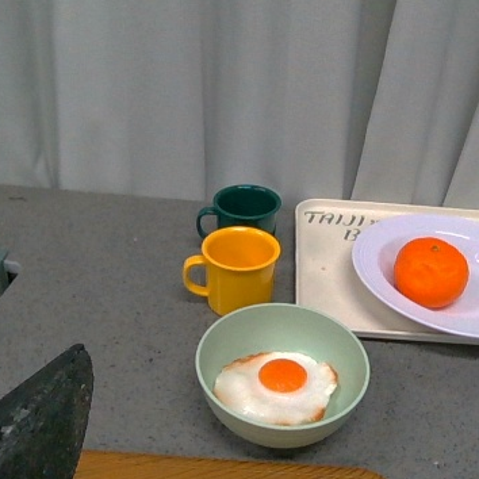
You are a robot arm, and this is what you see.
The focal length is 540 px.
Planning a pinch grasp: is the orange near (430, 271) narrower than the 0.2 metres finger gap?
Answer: yes
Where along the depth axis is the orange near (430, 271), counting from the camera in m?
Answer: 0.546
